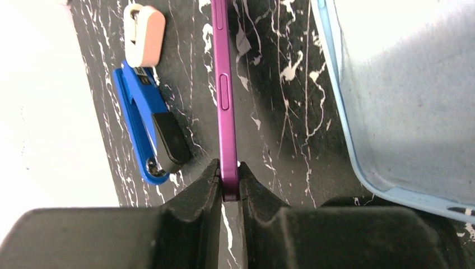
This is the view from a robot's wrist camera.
Q: Is the beige block near x=144, y=33 located on the left relative to the gripper in this image?
a) Yes
b) No
A: a) Yes
Q: Find the depth of the beige block near x=144, y=33.
a) 44.7 centimeters
b) 24.5 centimeters
A: b) 24.5 centimeters
Q: how far left-right is the purple phone near x=223, y=89 relative to the hand
[centimeters]
A: left by 0.2 centimeters
Q: If we only count the gripper's forward direction, how far is the purple phone near x=223, y=89 from the fingertips (centimeters)?
A: 0.9 centimeters
